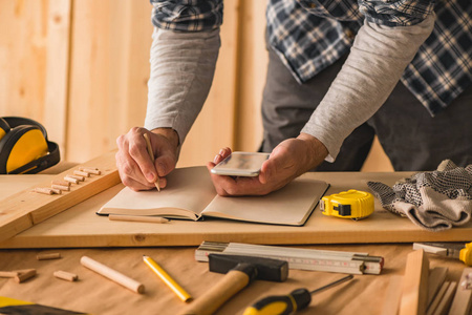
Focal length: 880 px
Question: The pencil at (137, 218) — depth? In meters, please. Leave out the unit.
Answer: 1.39

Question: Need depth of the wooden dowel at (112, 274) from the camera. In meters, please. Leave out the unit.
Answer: 1.23

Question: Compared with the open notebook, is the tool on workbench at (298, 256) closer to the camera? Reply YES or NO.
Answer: YES

